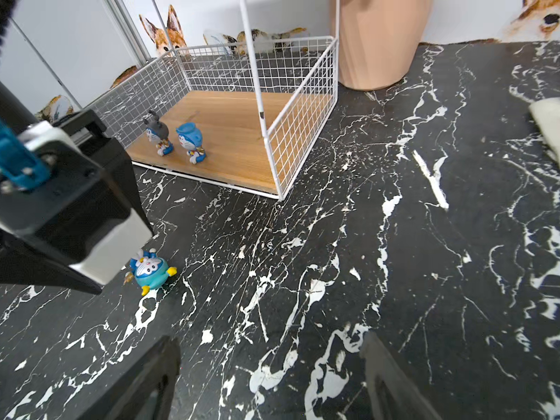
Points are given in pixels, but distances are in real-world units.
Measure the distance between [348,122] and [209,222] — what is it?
223 mm

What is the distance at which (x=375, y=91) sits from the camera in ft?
1.184

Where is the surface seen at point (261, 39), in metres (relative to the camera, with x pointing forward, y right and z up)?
(0.559, -0.044, 0.376)

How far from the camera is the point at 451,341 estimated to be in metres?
0.164

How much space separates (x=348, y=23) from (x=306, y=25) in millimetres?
255

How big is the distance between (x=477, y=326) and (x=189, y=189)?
12.30 inches

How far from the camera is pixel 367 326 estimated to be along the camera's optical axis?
178 millimetres

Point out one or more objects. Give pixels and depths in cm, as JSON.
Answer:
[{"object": "bottom shelf", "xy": [237, 124], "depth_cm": 36.2}]

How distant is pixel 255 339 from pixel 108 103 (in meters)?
0.635

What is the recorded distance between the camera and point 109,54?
0.652 metres

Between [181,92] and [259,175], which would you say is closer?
[259,175]

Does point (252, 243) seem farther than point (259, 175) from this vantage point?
No

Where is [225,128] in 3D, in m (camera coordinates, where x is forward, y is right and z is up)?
(0.358, -0.084, 0.115)

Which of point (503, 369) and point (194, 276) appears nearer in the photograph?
point (503, 369)

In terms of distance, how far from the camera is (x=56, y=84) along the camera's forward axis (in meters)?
0.568

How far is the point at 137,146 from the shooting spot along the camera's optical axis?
37.7cm

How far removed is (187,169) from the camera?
31.7cm

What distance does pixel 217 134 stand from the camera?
1.167 feet
